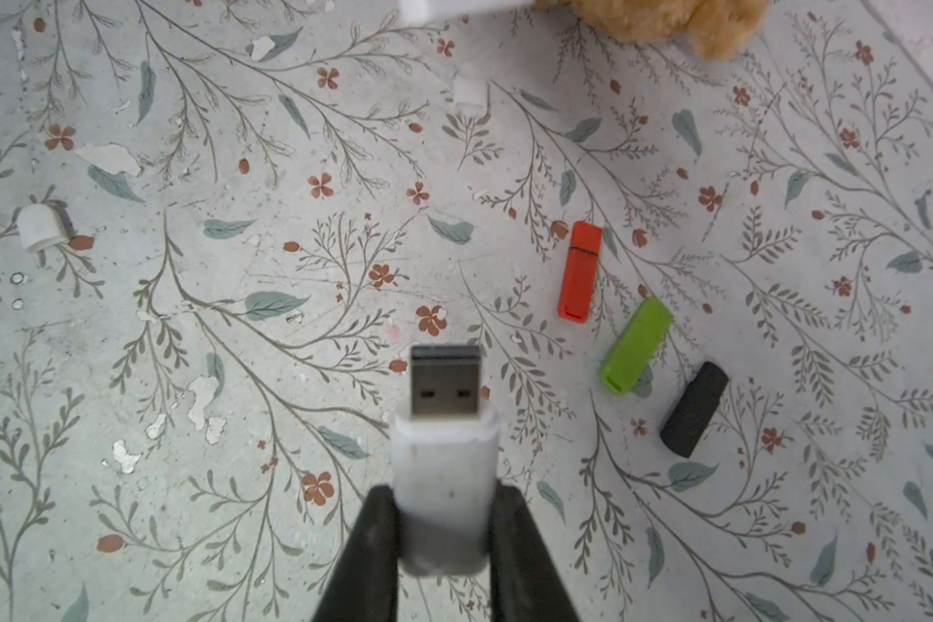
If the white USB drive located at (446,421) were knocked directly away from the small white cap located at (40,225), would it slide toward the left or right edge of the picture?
Right.
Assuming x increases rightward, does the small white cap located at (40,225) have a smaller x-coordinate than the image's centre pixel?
Yes.
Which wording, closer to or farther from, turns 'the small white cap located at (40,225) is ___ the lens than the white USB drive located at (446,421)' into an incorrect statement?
Closer to.
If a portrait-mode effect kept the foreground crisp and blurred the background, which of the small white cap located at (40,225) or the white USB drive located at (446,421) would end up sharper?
The white USB drive.
